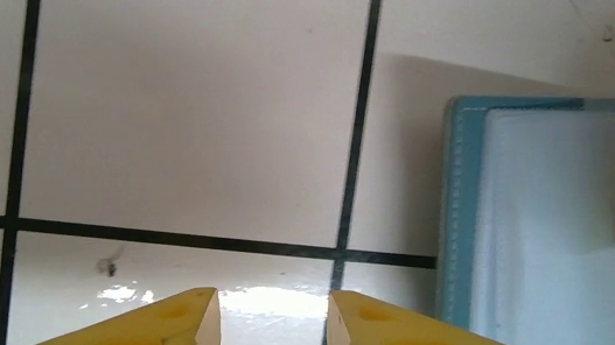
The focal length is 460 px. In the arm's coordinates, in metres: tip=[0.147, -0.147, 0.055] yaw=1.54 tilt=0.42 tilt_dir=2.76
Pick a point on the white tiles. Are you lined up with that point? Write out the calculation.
White tiles: at (189, 60)
Spot straight below the gripper: (248, 243)
Gap right in the image ≈ -0.018 m
Gap up in the image ≈ 0.056 m
Image right, in the arm's axes = (cos(yaw), sin(yaw)) = (cos(1.54), sin(1.54)) = (0.031, 1.000)
Image up, in the arm's axes = (-sin(yaw), cos(yaw)) = (-1.000, 0.031)
Move = gap right × image right + gap up × image up = -0.018 × (0.031, 1.000) + 0.056 × (-1.000, 0.031) = (-0.057, -0.016) m
Goal = tip + move = (0.147, -0.147) + (-0.057, -0.016) = (0.090, -0.163) m
Length of the move = √((-0.057)² + (-0.016)²) = 0.059 m
Lined up (within 0.02 m)? 0.059 ≥ 0.02, so no
